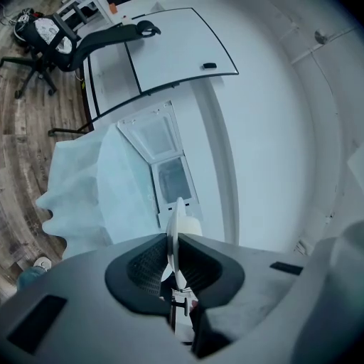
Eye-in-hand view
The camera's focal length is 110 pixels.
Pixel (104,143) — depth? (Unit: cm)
29.4 centimetres
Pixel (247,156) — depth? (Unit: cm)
102.6 centimetres
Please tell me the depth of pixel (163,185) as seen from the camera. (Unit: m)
0.702 metres
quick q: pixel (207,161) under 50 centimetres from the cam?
no
